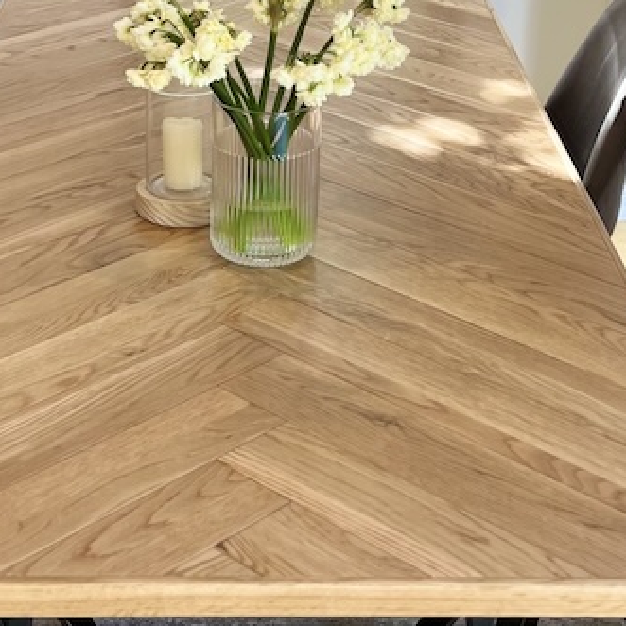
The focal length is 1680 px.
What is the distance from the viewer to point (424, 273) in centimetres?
219

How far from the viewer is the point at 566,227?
7.75 feet

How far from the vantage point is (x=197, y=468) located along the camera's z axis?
66.9 inches

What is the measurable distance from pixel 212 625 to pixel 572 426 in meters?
1.08

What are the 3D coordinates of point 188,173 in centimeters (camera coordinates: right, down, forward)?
(-18, -20, 235)

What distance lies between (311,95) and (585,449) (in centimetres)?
58

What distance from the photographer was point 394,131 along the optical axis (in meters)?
2.74

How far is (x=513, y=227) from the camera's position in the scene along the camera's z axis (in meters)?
2.36

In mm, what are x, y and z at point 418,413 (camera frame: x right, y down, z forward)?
(115, 109, 1825)

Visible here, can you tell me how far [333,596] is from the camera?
5.00 feet

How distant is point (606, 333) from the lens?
2038 millimetres

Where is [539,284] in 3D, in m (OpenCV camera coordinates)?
(0.29, -0.04, 2.17)

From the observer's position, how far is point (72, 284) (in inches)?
83.5

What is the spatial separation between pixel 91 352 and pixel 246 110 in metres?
0.40

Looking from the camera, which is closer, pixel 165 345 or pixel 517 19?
pixel 165 345

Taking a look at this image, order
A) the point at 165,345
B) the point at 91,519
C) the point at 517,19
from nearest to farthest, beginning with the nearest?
the point at 91,519 < the point at 165,345 < the point at 517,19

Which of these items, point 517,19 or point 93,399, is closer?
point 93,399

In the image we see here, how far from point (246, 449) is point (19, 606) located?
1.06 ft

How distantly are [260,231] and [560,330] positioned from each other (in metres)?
0.41

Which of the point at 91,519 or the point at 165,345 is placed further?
the point at 165,345

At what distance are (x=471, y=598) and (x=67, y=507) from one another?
40 cm

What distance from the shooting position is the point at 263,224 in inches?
85.7

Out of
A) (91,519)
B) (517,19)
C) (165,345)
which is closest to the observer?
(91,519)
